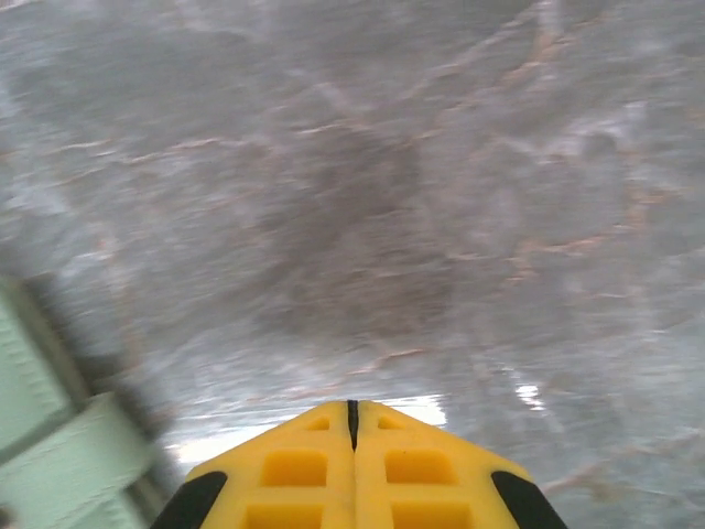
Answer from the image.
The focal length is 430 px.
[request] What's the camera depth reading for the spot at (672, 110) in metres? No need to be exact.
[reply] 0.11
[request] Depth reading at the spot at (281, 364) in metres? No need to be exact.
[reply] 0.12
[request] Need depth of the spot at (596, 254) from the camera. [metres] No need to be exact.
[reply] 0.11
